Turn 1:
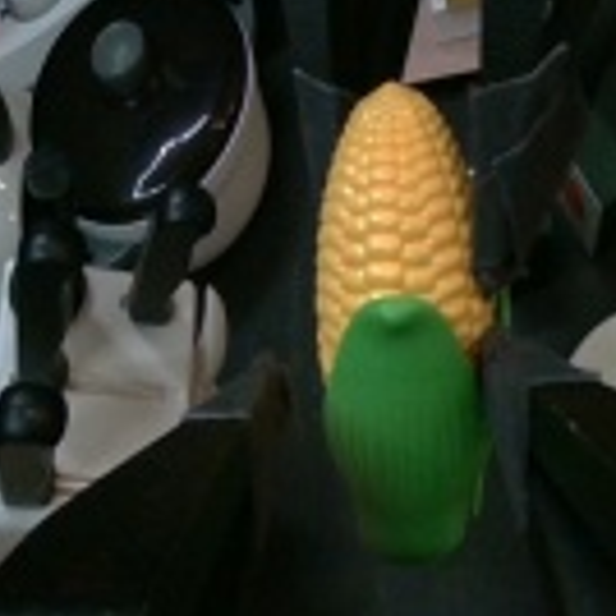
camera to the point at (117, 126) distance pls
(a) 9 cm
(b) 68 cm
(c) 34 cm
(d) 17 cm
(c)
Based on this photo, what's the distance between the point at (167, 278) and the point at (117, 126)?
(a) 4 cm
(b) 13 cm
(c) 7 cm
(b)
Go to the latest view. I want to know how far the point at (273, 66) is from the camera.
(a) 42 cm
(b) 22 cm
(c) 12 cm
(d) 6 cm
(a)
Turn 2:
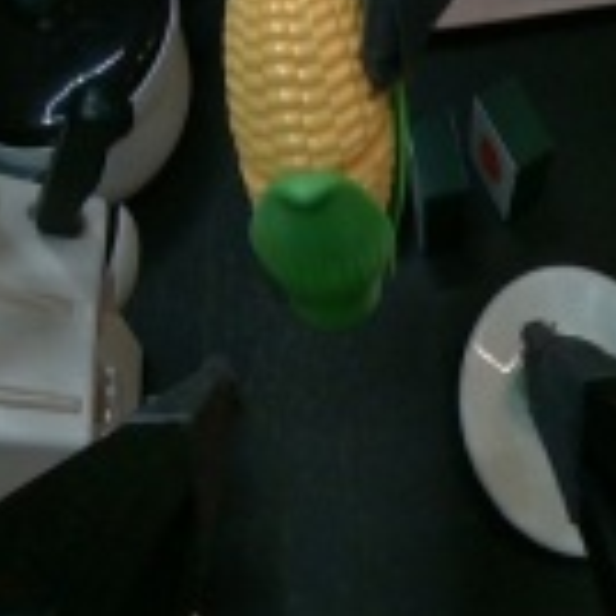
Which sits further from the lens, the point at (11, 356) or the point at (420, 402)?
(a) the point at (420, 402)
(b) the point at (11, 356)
(a)
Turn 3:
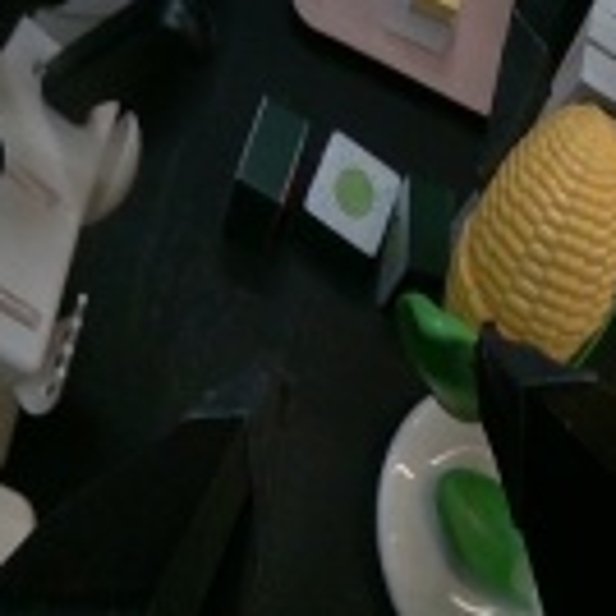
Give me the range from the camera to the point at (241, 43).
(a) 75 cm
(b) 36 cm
(b)
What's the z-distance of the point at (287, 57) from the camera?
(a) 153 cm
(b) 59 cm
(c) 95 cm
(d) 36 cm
(d)
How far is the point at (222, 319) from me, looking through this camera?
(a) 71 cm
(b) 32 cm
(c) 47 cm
(b)
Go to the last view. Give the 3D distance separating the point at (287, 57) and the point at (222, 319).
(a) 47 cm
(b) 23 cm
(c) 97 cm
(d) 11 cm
(d)
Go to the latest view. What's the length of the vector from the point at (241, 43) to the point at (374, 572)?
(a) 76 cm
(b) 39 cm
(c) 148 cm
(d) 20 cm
(d)
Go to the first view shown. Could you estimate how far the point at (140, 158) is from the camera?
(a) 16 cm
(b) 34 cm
(b)
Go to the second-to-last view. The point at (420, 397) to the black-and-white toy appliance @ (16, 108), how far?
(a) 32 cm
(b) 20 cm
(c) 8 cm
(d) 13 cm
(b)
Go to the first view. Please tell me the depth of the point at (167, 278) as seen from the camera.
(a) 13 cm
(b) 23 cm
(b)
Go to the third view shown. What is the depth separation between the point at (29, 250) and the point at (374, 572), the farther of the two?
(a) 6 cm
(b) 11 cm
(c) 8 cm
(b)
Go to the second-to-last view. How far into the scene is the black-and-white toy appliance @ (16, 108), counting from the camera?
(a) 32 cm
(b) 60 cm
(a)
